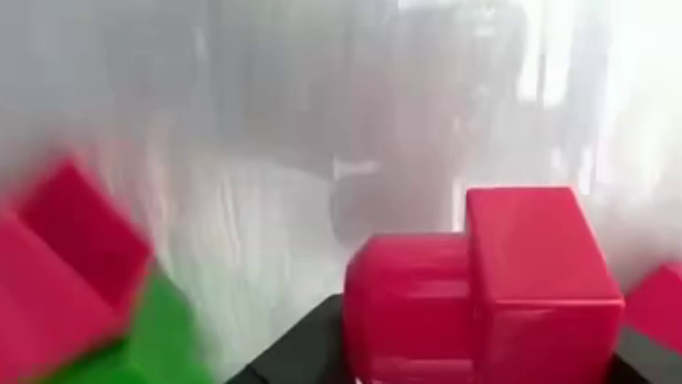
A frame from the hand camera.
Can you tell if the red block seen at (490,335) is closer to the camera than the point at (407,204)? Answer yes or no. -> yes
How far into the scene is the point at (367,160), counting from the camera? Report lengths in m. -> 0.141
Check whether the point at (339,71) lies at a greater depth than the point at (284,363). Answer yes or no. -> yes
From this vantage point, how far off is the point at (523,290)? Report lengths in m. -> 0.069
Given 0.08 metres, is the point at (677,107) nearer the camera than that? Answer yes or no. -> no
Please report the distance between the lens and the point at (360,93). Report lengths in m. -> 0.134
